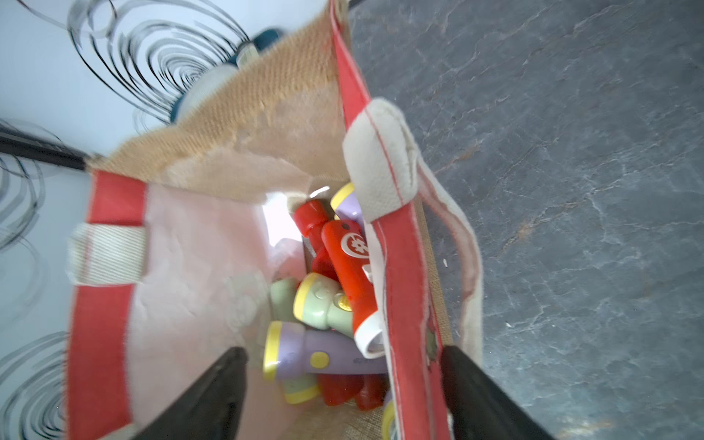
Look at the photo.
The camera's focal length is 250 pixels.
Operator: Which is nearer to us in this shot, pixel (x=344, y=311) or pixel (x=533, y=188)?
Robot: pixel (x=344, y=311)
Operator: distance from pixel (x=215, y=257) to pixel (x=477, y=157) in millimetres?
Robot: 303
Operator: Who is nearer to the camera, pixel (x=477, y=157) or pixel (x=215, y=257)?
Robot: pixel (x=215, y=257)
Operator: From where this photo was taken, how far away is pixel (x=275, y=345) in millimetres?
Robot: 212
